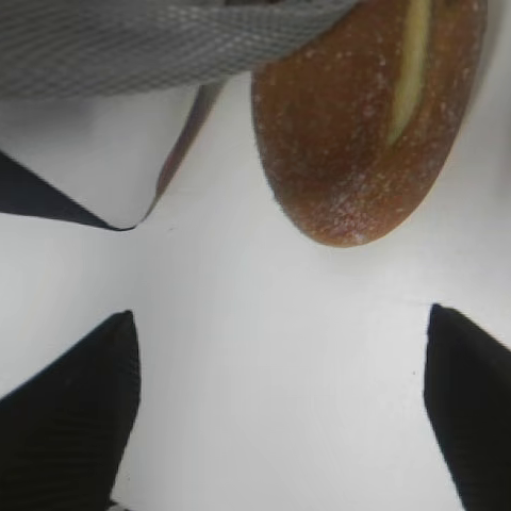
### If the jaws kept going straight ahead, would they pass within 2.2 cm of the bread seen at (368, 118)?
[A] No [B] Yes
[A] No

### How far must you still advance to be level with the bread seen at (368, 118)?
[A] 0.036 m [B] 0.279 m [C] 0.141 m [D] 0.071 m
[A] 0.036 m

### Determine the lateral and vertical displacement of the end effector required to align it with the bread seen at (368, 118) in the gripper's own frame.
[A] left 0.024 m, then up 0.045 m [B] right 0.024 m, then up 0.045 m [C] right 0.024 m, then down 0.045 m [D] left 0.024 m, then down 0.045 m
[B] right 0.024 m, then up 0.045 m

